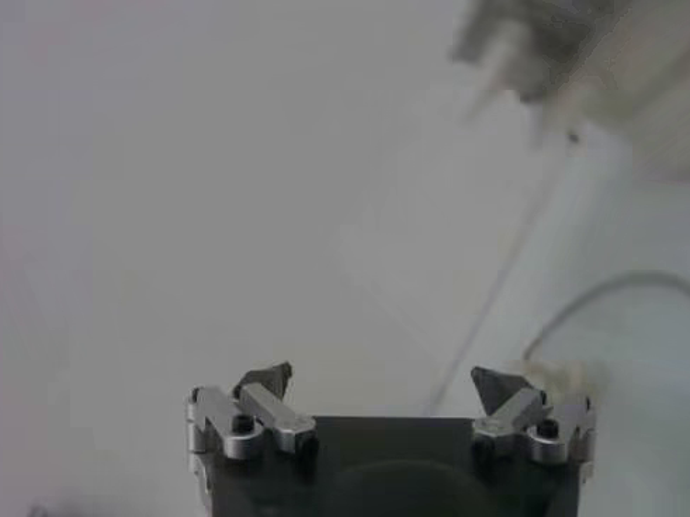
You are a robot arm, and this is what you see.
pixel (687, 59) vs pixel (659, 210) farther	Pixel (659, 210)
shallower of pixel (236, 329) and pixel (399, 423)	Pixel (399, 423)
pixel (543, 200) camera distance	65 centimeters
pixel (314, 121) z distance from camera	67 centimeters
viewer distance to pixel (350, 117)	67 centimeters
